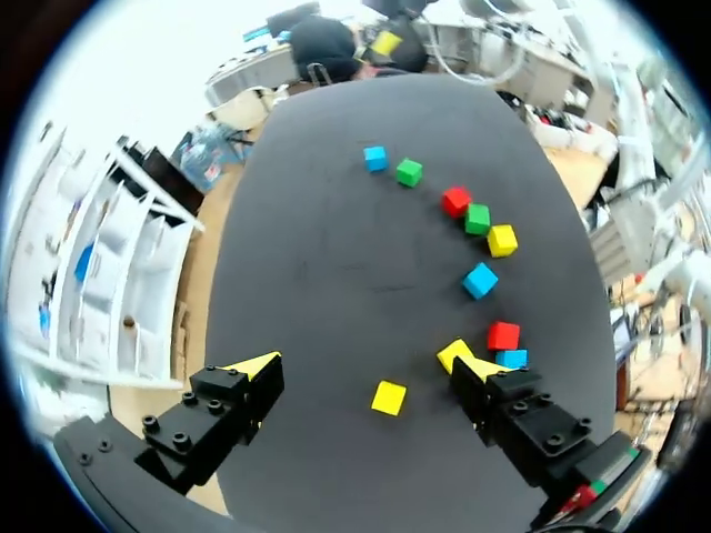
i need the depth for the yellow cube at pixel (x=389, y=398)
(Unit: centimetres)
22.8
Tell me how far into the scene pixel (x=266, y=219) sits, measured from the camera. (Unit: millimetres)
385
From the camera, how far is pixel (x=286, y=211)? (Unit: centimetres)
38.2
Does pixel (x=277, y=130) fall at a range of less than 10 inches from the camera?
No
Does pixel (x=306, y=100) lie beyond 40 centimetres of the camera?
Yes
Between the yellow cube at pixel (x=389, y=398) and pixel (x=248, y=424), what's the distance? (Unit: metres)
0.195
